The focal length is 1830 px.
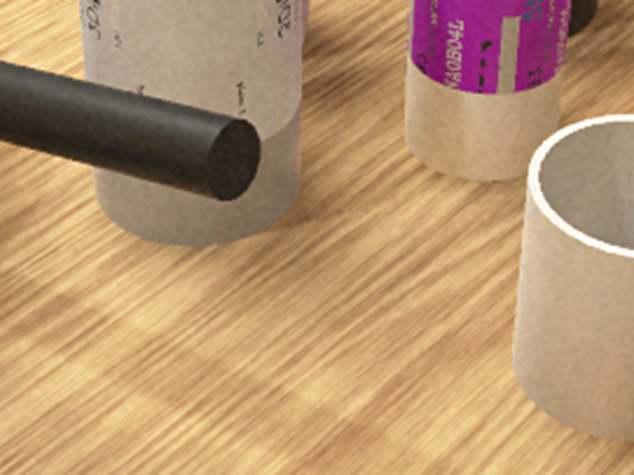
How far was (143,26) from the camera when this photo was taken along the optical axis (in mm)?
606

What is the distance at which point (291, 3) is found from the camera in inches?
24.54

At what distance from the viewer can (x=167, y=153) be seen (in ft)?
1.560

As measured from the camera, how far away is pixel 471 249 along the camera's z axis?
66.1 cm

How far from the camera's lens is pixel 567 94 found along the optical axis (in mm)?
737
